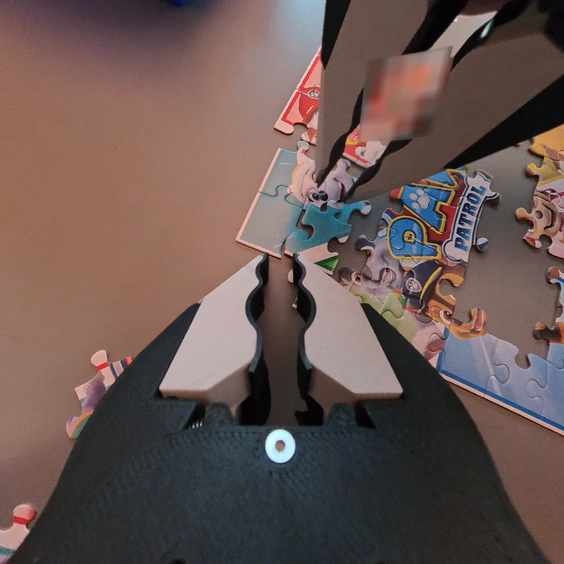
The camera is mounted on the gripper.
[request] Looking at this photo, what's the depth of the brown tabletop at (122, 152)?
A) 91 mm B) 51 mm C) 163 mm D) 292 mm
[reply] C
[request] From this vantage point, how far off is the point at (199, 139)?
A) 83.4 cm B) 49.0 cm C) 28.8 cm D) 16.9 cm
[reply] D
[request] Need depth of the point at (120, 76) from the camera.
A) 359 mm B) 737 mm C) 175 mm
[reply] C
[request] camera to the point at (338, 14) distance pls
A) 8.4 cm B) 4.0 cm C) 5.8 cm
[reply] A
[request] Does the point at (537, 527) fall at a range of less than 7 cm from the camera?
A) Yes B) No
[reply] B
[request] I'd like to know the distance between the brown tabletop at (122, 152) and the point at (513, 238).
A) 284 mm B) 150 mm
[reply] A
